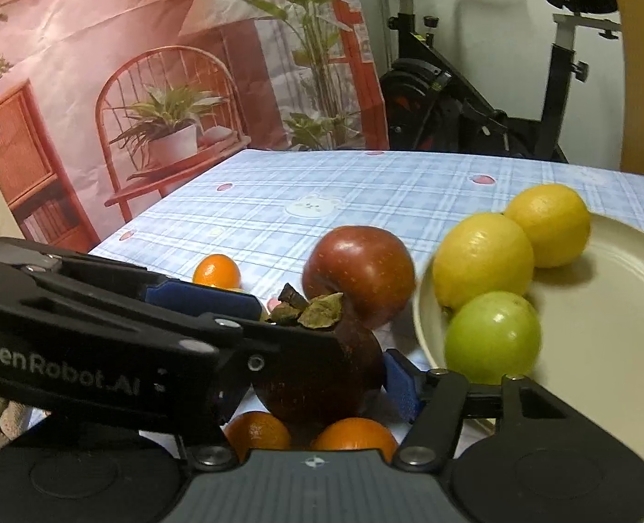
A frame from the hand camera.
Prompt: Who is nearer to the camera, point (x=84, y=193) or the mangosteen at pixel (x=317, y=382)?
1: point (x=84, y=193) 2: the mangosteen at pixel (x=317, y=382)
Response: 2

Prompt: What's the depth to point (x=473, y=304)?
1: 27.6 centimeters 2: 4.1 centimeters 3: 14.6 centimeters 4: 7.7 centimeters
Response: 3

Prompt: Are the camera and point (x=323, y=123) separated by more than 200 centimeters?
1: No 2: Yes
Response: 1

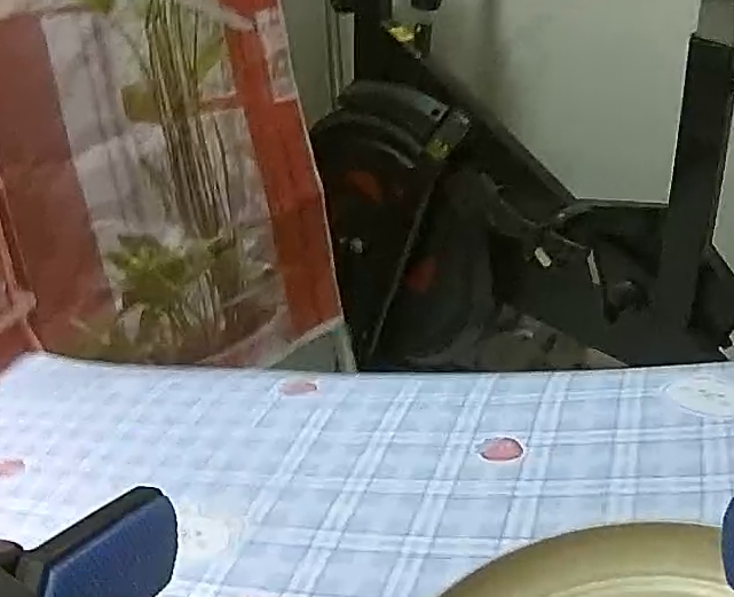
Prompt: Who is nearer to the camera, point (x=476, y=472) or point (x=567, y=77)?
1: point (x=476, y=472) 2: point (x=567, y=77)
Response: 1

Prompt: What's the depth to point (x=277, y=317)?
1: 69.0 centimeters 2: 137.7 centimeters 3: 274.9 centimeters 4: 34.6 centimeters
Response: 2

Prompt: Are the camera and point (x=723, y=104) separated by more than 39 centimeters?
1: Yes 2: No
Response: 1

